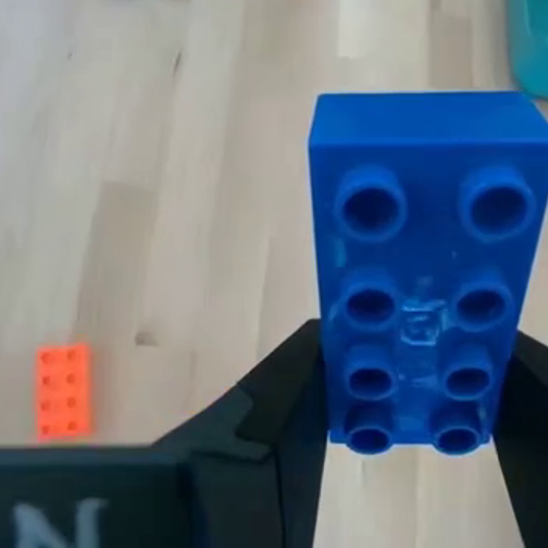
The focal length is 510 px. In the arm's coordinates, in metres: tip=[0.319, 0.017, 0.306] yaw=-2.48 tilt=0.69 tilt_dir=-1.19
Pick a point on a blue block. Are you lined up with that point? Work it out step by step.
Blue block: pixel (433, 161)
Spot straight below the gripper: (392, 354)
Offset right in the picture ≈ -0.011 m (measured parallel to the ground, though from here the point appears right of the landing spot)
Offset up in the picture ≈ 0.018 m
Picture right, in the arm's axes = (cos(yaw), sin(yaw)) = (cos(-2.48), sin(-2.48)) = (-0.789, -0.614)
Picture up, in the arm's axes = (-sin(yaw), cos(yaw)) = (0.614, -0.789)
Move = offset right · picture right + offset up · picture up = -0.011 · (-0.789, -0.614) + 0.018 · (0.614, -0.789) = (0.020, -0.007) m
Target = tip + move = (0.319, 0.017) + (0.020, -0.007) = (0.339, 0.010) m
Length of the move = √(0.020² + (-0.007)²) = 0.021 m
Lined up (within 0.02 m)? 0.021 ≥ 0.02, so no
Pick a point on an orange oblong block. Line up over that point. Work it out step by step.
Orange oblong block: pixel (63, 382)
Spot straight below the gripper: (392, 354)
Offset right in the picture ≈ -0.145 m
Offset up in the picture ≈ 0.012 m (measured parallel to the ground, though from here the point appears below the landing spot)
Picture right, in the arm's axes = (cos(yaw), sin(yaw)) = (cos(-2.48), sin(-2.48)) = (-0.789, -0.614)
Picture up, in the arm's axes = (-sin(yaw), cos(yaw)) = (0.614, -0.789)
Move = offset right · picture right + offset up · picture up = -0.145 · (-0.789, -0.614) + 0.012 · (0.614, -0.789) = (0.122, 0.080) m
Target = tip + move = (0.319, 0.017) + (0.122, 0.080) = (0.441, 0.097) m
Length of the move = √(0.122² + 0.080²) = 0.146 m
Lined up already (within 0.02 m)? 0.146 ≥ 0.02, so no
